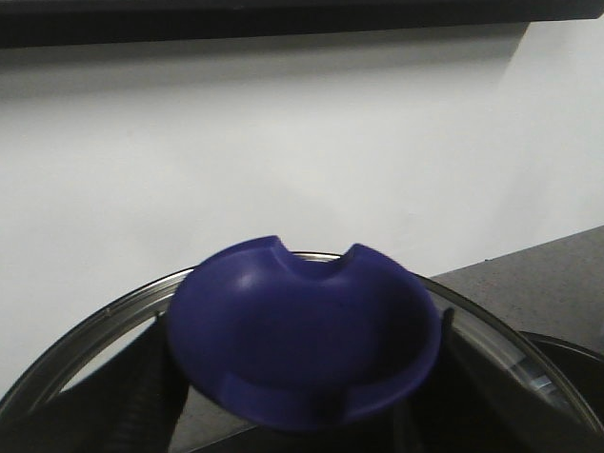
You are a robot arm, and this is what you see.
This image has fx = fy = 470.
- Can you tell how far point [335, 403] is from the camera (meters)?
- 0.079 m.
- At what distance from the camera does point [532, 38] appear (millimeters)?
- 440 mm.
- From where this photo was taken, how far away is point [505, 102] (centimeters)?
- 46.8 cm.
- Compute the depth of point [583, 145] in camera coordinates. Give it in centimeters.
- 55.6 cm.
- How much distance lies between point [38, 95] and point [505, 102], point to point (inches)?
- 16.1 in.
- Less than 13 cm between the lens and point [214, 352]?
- Yes.
